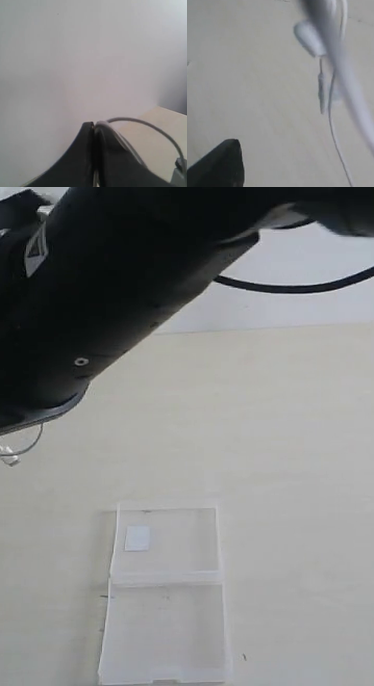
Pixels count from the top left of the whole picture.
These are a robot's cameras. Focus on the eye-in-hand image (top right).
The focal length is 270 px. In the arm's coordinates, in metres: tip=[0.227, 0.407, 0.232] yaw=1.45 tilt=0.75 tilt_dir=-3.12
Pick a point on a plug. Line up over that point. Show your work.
Plug: pixel (322, 94)
Spot straight below the gripper: (337, 180)
Gap right in the image ≈ -0.022 m
Gap up in the image ≈ 0.119 m
Image right, in the arm's axes = (cos(yaw), sin(yaw)) = (cos(1.45), sin(1.45)) = (0.121, 0.993)
Image up, in the arm's axes = (-sin(yaw), cos(yaw)) = (-0.993, 0.121)
Move = gap right × image right + gap up × image up = -0.022 × (0.121, 0.993) + 0.119 × (-0.993, 0.121) = (-0.121, -0.007) m
New position = tip + move = (0.227, 0.407) + (-0.121, -0.007) = (0.106, 0.400) m
Length of the move = √((-0.121)² + (-0.007)²) = 0.121 m
Already lined up (within 0.02 m)? 0.121 ≥ 0.02, so no
